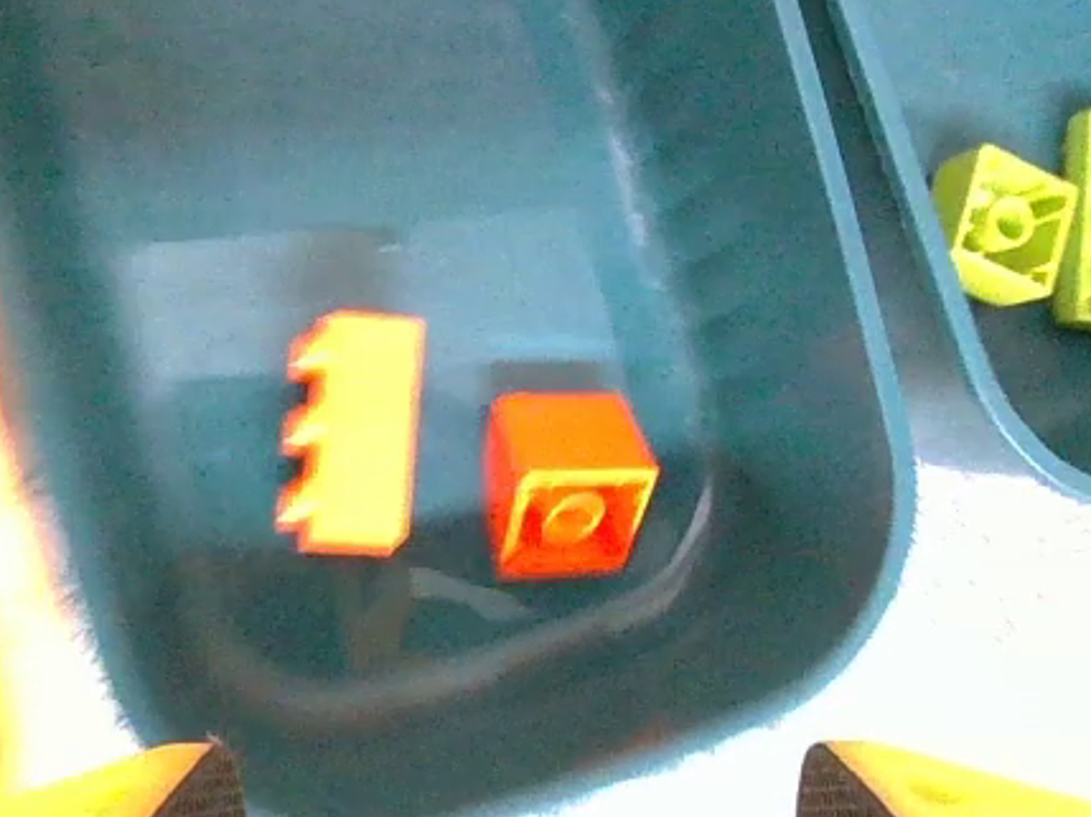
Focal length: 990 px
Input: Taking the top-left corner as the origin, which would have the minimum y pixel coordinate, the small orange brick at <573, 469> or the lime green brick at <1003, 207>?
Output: The lime green brick.
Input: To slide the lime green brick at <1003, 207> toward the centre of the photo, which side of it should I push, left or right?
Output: Right.
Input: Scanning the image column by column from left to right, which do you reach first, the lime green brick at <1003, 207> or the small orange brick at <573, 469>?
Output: The small orange brick.
